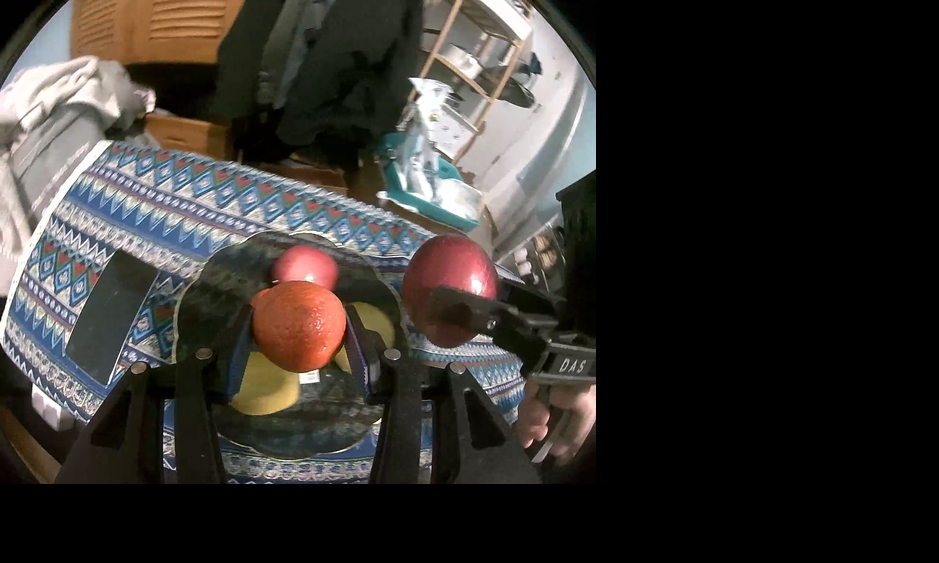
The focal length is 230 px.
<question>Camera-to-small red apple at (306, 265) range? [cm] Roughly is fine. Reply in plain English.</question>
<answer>Roughly 22cm.</answer>
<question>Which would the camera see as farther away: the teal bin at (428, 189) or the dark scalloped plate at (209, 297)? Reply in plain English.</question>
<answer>It's the teal bin.</answer>
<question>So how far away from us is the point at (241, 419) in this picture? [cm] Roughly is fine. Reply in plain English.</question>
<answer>About 18cm from the camera.</answer>
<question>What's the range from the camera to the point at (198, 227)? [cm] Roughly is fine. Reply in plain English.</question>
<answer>28cm.</answer>
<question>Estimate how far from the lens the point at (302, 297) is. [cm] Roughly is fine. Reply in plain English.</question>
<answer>Depth: 10cm.</answer>
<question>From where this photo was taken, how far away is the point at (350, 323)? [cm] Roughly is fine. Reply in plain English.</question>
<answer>The point at (350, 323) sits about 10cm away.</answer>
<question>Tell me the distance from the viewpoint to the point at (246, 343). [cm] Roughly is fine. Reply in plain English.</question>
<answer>Its depth is about 10cm.</answer>
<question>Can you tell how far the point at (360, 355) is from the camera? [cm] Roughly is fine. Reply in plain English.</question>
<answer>I'd estimate 8cm.</answer>
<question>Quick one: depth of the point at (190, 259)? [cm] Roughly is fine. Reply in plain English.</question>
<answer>Close to 26cm.</answer>
